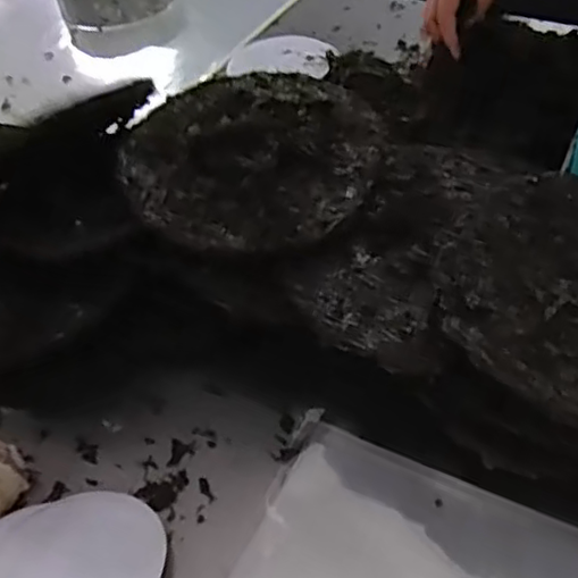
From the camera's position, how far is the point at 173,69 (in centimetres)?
110.8

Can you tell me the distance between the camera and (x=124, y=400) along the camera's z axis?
23.79 inches

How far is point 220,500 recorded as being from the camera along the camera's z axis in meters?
0.543

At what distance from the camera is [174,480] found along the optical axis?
55.6 cm

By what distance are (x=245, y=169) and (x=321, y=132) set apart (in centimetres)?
7.1

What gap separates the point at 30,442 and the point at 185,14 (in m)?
0.754

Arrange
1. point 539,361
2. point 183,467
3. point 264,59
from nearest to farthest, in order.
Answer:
1. point 539,361
2. point 183,467
3. point 264,59

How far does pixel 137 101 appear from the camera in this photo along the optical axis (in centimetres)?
68.0

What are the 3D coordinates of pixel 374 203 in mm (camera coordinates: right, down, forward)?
(62, -61, 518)

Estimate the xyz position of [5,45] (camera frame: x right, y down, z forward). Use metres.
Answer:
(-0.397, -0.342, 1.045)

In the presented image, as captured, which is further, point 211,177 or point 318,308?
point 211,177

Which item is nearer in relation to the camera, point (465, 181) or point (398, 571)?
point (398, 571)

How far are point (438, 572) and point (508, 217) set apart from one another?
0.243 meters

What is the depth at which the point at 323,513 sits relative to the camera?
20.12 inches

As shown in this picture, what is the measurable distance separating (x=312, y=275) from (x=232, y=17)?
79.6cm

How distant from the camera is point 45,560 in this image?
0.505m

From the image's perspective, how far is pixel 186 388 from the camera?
0.601m

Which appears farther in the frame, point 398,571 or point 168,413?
point 168,413

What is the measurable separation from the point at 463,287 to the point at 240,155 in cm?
19.4

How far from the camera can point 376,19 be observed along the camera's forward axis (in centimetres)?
98.4

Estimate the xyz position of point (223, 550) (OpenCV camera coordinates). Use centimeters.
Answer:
(-4.5, 18.3, 51.0)

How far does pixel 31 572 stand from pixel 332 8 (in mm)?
805

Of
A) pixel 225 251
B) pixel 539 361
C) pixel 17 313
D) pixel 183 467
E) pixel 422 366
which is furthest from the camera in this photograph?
pixel 17 313
